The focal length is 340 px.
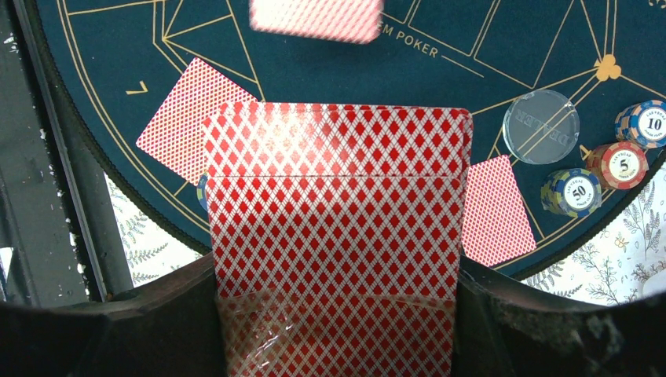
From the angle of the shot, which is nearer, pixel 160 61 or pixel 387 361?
pixel 387 361

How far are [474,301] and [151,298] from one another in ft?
0.230

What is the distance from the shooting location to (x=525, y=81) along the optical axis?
293 millimetres

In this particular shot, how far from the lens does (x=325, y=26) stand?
0.533ft

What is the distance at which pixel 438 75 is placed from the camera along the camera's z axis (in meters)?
0.288

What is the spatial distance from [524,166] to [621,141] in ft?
0.289

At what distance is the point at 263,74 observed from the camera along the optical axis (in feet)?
0.921

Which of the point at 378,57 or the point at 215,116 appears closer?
the point at 215,116

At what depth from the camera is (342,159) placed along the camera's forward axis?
8.1 centimetres

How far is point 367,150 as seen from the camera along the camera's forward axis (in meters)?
0.081

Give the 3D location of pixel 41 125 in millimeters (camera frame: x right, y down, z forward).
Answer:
(-243, -55, 277)

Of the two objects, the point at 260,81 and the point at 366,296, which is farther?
the point at 260,81

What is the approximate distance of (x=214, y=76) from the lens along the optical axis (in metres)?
0.278

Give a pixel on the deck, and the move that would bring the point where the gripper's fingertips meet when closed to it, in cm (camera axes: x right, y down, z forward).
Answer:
[337, 205], offset (0.1, -1.5, -6.7)

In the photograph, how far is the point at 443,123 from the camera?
8.0cm

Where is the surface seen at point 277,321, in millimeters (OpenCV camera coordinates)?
(-15, 34, 89)

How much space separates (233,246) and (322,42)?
0.241m

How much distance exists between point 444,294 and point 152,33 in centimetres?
30.3
